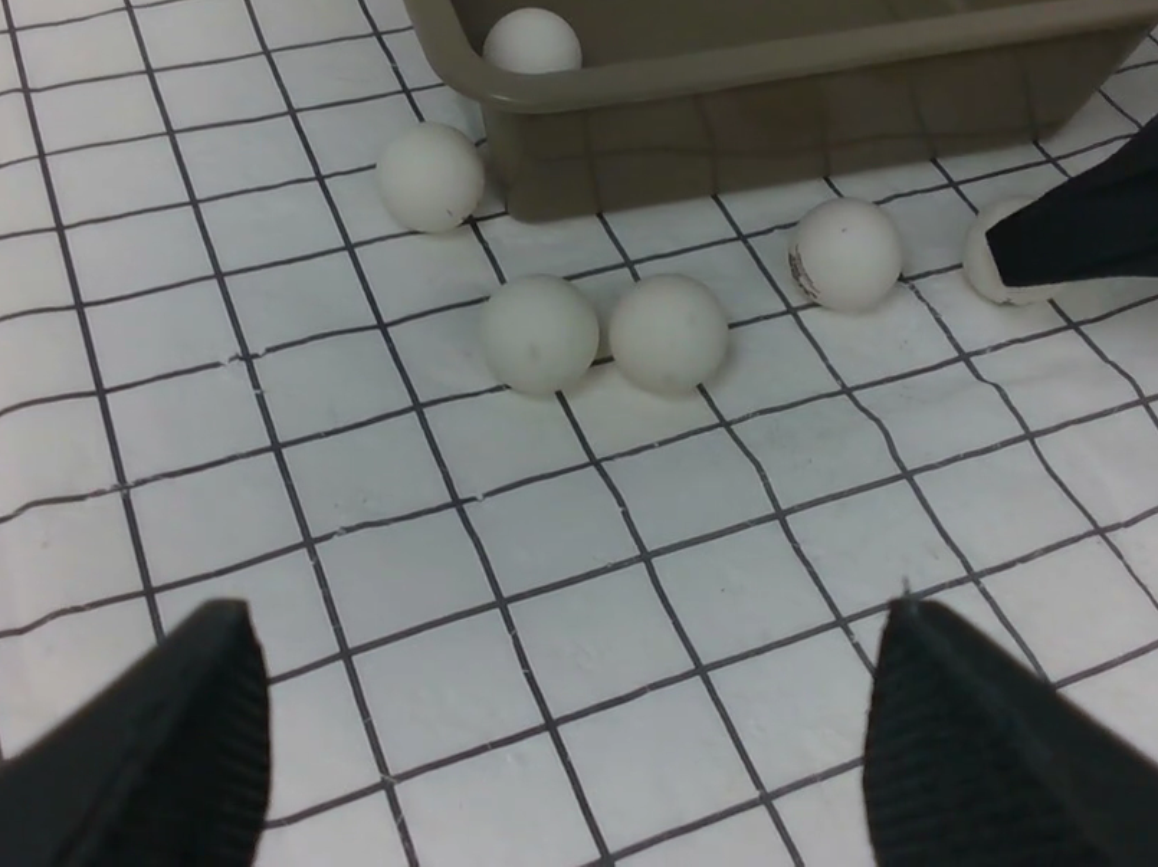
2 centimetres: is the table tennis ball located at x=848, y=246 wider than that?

yes

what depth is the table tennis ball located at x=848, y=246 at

45.4 centimetres

